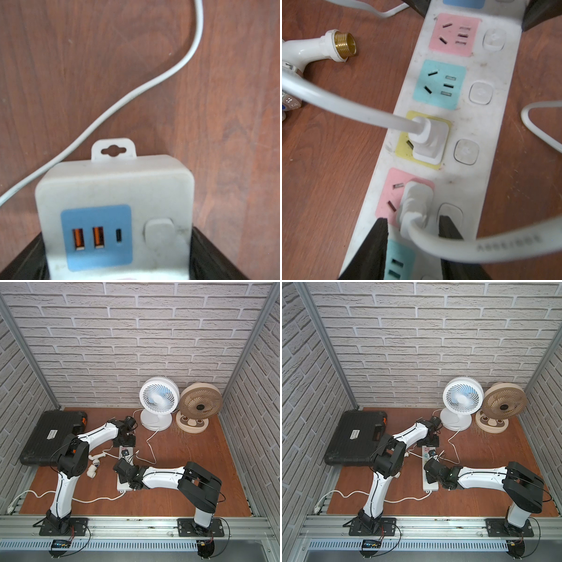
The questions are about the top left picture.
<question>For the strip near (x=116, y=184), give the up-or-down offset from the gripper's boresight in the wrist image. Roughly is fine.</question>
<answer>Up: 0.04 m.</answer>
